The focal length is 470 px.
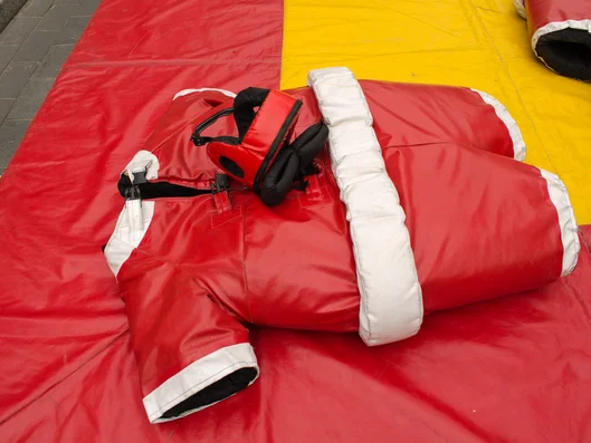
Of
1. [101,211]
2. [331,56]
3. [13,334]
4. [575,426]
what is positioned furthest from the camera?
[331,56]

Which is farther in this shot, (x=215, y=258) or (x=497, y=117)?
(x=497, y=117)

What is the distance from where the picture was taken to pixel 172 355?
110 cm

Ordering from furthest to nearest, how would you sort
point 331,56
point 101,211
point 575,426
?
point 331,56 → point 101,211 → point 575,426

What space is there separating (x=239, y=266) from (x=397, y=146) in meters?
0.56

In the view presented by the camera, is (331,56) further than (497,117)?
Yes

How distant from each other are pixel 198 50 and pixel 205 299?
1.47 m

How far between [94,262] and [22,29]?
1.81m

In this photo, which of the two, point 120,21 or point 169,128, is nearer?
point 169,128

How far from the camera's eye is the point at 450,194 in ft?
4.07

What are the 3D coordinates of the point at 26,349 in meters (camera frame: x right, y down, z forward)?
(-0.76, 0.36, 1.34)

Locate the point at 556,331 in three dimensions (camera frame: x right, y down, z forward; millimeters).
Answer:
(731, 309, 1318)

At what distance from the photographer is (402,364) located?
1.27 meters

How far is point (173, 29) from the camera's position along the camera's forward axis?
7.60 ft

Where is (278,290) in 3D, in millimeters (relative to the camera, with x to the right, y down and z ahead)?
(-41, 170, 1158)

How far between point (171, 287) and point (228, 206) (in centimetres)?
27

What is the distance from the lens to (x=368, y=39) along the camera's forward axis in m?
2.23

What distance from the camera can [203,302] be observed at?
114 centimetres

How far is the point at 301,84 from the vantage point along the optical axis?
2039 millimetres

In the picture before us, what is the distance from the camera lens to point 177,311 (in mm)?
1139

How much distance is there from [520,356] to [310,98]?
3.22ft

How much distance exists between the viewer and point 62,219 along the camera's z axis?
1.63m

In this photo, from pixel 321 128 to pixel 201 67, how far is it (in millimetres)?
1068
